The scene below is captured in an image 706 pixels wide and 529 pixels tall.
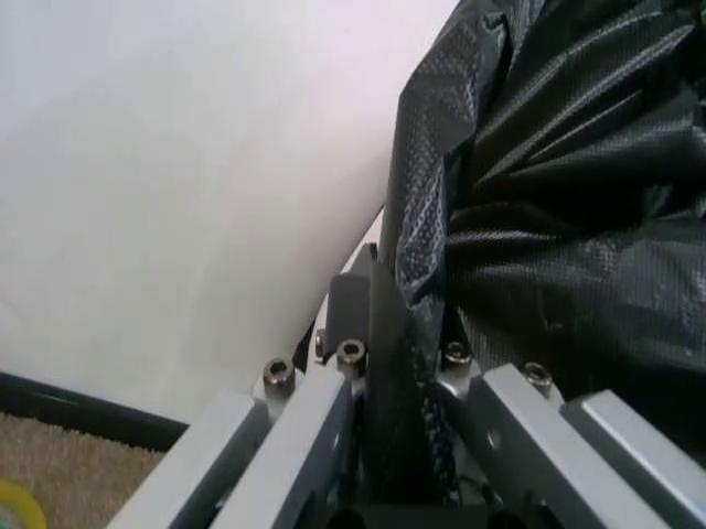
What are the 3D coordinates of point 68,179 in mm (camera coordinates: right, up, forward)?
(-229, 53, 286)

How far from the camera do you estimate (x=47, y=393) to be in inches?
15.87

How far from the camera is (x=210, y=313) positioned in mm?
383

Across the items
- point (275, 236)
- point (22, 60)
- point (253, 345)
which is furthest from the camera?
point (253, 345)

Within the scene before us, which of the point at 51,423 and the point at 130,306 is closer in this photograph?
the point at 130,306

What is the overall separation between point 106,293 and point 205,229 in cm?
11.6

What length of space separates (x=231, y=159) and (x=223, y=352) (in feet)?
0.622

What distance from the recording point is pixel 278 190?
32.5 cm

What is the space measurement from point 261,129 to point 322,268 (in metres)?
0.129

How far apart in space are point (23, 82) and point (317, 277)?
25.8 centimetres

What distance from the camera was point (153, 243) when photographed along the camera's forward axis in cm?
32.9

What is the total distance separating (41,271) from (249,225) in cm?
19.1

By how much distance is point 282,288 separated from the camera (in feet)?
1.256

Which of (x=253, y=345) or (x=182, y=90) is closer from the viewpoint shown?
(x=182, y=90)

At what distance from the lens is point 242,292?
0.376 meters

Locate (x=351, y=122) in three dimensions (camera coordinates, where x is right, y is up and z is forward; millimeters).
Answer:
(-1, 92, 305)

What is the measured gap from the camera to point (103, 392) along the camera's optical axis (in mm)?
422

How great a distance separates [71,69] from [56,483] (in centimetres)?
35.6

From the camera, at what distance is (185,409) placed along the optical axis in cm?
46.0

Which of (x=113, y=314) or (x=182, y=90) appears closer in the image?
(x=182, y=90)

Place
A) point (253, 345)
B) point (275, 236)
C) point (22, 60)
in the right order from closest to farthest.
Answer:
point (22, 60) < point (275, 236) < point (253, 345)

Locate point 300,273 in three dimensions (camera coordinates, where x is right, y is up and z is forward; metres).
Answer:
(-0.054, -0.006, 0.377)

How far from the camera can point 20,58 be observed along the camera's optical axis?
0.790 feet
